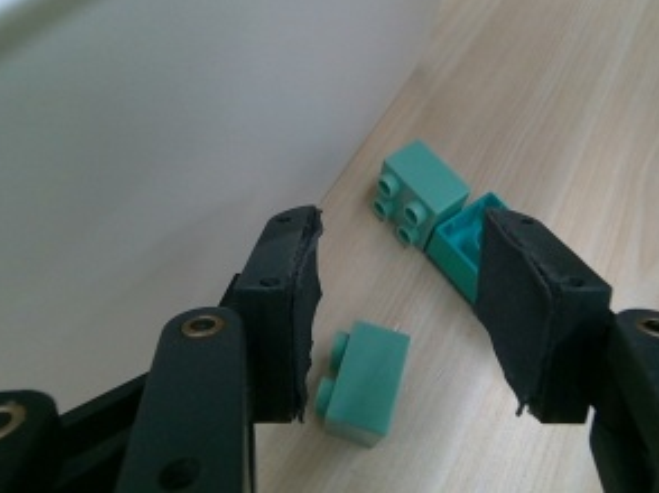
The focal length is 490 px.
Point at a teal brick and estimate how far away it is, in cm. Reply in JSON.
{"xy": [357, 397], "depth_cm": 14.5}
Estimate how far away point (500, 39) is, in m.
0.284
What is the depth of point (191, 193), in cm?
11.6
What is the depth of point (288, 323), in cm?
7.4
